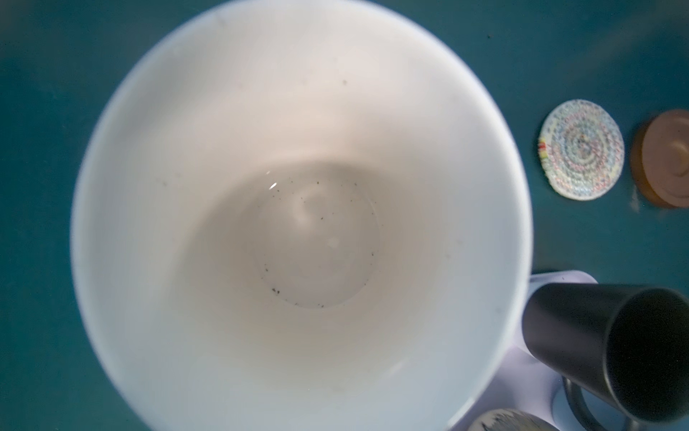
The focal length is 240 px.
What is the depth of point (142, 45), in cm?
23.4
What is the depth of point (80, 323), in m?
0.22
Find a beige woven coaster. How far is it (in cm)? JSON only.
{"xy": [581, 149], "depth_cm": 27.0}
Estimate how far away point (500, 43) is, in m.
0.27
